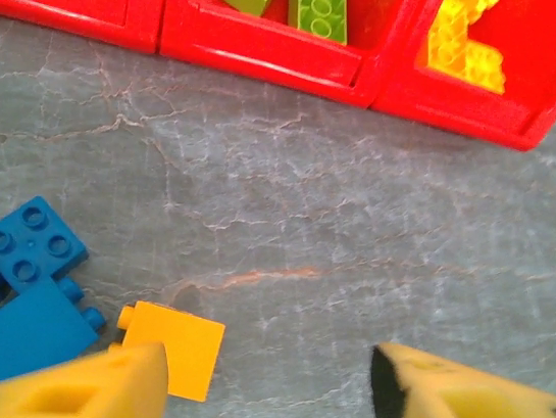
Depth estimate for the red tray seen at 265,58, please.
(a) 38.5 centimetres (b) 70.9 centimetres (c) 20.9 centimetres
c
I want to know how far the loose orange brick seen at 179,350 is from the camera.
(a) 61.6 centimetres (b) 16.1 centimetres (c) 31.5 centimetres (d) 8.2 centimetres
b
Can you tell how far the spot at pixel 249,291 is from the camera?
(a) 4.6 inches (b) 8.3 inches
b
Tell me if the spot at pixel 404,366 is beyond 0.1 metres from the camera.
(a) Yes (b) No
b
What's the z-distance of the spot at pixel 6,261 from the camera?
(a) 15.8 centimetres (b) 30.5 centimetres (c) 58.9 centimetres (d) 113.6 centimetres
a
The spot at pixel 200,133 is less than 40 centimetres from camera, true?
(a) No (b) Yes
b
